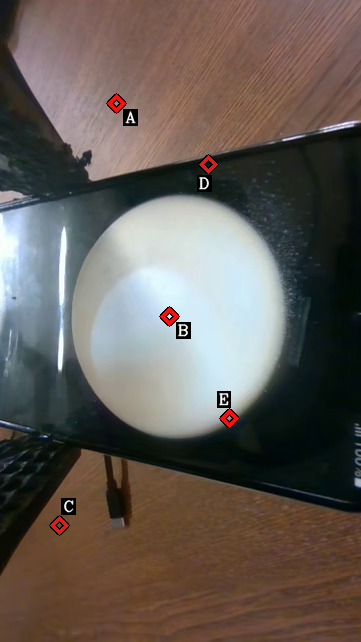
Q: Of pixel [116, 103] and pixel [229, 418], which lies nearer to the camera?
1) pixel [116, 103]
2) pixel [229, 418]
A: 2) pixel [229, 418]
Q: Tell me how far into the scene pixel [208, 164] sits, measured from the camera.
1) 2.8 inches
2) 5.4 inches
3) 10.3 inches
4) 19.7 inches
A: 1) 2.8 inches
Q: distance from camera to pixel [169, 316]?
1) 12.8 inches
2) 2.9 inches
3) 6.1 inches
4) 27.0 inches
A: 2) 2.9 inches
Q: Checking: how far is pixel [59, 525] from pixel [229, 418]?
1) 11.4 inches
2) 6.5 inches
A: 1) 11.4 inches
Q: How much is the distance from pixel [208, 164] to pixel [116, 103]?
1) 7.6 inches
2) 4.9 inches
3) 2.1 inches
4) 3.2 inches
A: 1) 7.6 inches
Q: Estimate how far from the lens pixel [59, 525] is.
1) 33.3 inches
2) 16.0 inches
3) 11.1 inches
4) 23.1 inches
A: 3) 11.1 inches
